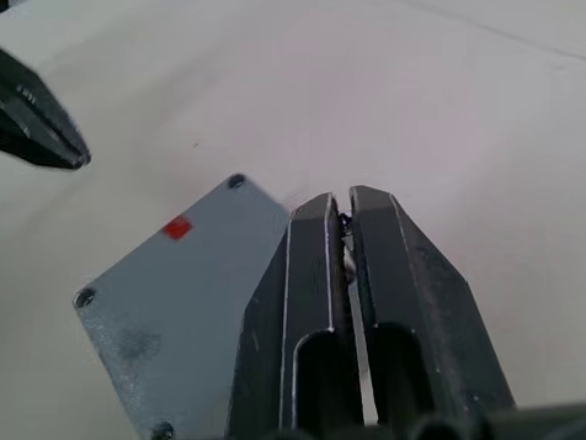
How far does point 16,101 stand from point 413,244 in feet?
0.491

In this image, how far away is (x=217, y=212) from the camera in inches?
6.81

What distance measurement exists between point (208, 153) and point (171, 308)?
14.6 centimetres

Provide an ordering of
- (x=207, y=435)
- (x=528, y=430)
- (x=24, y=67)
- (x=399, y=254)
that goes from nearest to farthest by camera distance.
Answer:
(x=528, y=430) → (x=399, y=254) → (x=207, y=435) → (x=24, y=67)

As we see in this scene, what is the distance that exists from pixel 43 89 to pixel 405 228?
14.8 centimetres

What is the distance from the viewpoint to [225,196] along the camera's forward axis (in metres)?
0.178

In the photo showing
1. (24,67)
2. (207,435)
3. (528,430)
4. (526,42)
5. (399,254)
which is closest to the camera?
(528,430)

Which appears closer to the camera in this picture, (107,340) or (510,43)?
(107,340)

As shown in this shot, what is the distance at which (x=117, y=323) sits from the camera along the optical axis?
0.493 feet

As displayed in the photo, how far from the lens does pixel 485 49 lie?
294 millimetres

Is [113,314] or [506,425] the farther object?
[113,314]

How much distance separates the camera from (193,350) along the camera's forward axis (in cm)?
13.9

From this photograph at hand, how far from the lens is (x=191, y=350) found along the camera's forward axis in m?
0.139

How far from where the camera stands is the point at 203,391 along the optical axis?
0.433ft

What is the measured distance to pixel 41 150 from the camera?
0.539 ft

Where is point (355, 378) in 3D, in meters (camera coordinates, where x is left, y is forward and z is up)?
(-0.009, 0.068, -0.022)

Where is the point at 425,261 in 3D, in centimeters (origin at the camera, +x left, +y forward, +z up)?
(-1.9, 7.0, -0.6)

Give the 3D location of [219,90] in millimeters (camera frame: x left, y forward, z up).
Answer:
(49, 321, 87)

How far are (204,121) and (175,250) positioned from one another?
155 millimetres

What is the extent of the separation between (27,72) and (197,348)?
11.5 cm

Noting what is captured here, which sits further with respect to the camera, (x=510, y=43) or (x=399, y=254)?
(x=510, y=43)

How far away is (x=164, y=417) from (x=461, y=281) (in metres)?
0.093

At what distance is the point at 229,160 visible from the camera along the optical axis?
0.271m
